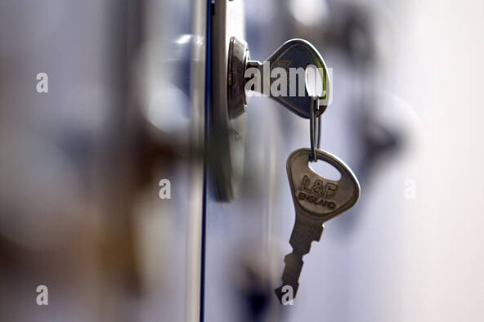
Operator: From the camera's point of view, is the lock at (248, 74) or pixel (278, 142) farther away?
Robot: pixel (278, 142)
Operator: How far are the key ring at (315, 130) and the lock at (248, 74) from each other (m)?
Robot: 0.026
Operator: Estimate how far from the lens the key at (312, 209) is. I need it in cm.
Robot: 23.2
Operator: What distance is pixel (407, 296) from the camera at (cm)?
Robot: 31.9
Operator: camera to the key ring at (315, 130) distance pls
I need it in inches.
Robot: 8.9
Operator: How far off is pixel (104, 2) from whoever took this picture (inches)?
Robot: 10.5
